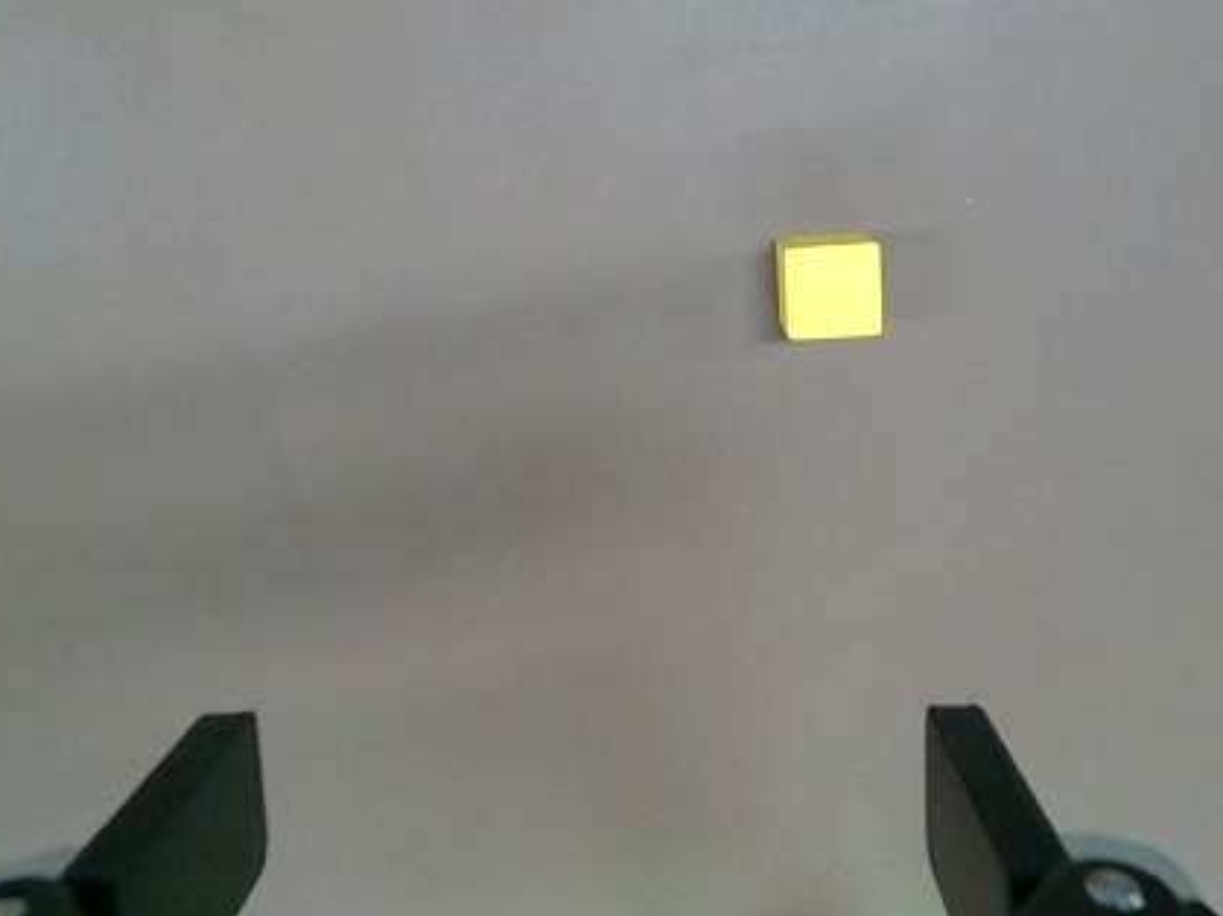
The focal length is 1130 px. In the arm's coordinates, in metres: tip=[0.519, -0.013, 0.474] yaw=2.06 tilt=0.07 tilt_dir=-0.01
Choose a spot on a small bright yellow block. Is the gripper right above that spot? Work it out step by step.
Small bright yellow block: at (827, 278)
Spot straight below the gripper: (670, 275)
Offset right in the image ≈ 0.082 m
Offset up in the image ≈ 0.004 m
Image right, in the arm's axes = (cos(yaw), sin(yaw)) = (cos(2.06), sin(2.06)) = (-0.470, 0.883)
Image up, in the arm's axes = (-sin(yaw), cos(yaw)) = (-0.883, -0.470)
Move = offset right × image right + offset up × image up = 0.082 × (-0.470, 0.883) + 0.004 × (-0.883, -0.470) = (-0.042, 0.071) m
Target = tip + move = (0.519, -0.013) + (-0.042, 0.071) = (0.477, 0.058) m
Length of the move = √((-0.042)² + 0.071²) = 0.082 m
Lined up (within 0.02 m)? 0.082 ≥ 0.02, so no
